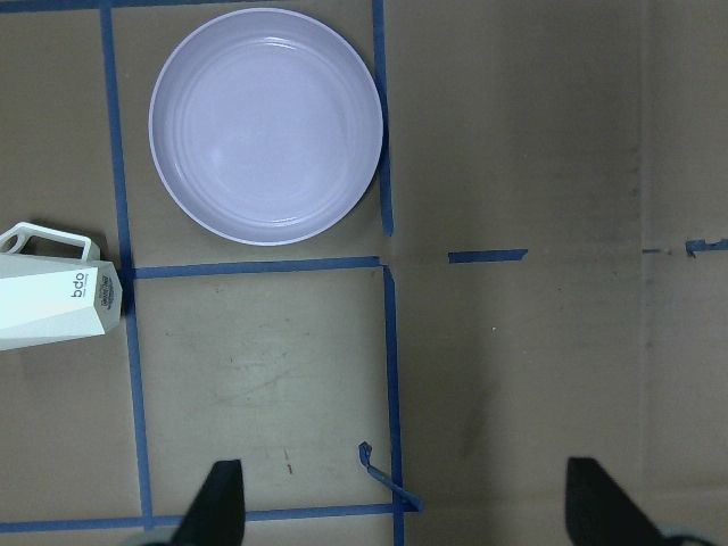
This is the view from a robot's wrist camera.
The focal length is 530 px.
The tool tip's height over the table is 33.3cm.
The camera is 48.7cm above the table.
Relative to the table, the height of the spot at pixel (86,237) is 1.7cm.
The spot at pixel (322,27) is 2.3cm above the table.
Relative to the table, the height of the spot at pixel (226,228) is 2.0cm.
